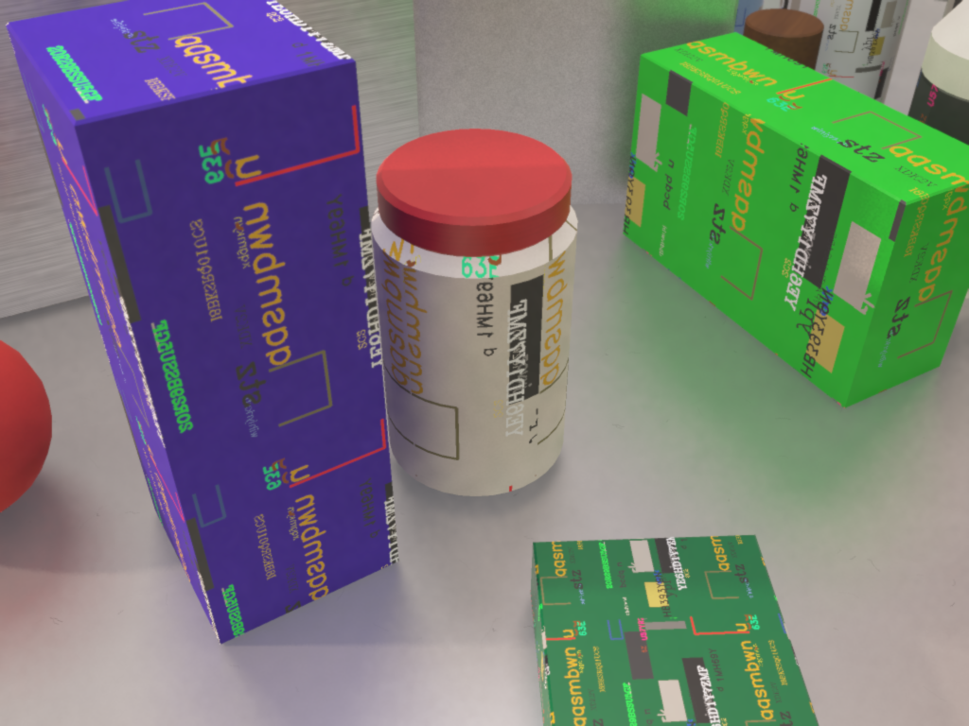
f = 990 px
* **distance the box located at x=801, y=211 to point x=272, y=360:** 9.6 inches
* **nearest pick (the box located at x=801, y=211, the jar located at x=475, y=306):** the jar
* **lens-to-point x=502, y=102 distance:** 20.9 inches
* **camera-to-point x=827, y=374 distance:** 17.1 inches
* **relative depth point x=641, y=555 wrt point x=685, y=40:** -7.1 inches
